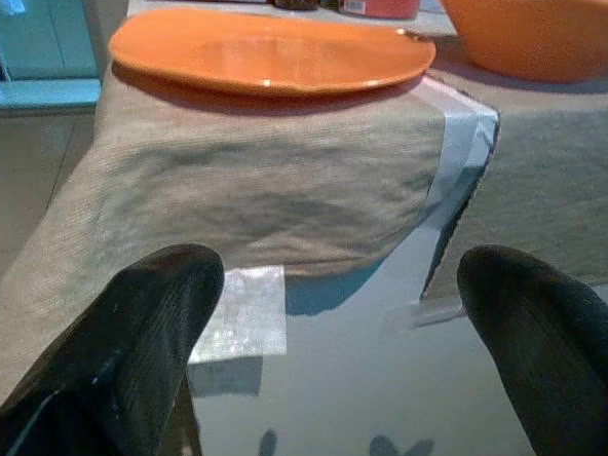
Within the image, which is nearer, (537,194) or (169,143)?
(169,143)

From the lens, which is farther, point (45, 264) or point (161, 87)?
point (161, 87)

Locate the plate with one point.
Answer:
[268, 52]

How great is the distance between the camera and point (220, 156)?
207 mm

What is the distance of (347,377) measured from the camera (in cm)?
39.5

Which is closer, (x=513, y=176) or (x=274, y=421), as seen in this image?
(x=513, y=176)

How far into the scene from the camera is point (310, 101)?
0.232 m

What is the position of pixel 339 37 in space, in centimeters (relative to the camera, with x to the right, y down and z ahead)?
(3.1, -16.5, 35.6)

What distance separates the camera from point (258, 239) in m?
0.241

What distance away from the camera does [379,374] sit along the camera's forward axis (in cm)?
40.7

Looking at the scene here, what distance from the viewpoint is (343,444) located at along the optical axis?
0.479 meters

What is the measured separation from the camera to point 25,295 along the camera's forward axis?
18.8cm

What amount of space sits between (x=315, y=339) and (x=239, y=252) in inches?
5.50

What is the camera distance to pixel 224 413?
37.3cm

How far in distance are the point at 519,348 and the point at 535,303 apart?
0.011 metres

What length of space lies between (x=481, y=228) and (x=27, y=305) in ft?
0.927

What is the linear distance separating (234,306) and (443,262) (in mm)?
169

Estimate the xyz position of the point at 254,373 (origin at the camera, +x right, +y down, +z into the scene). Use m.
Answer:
(-0.042, 0.122, 0.351)
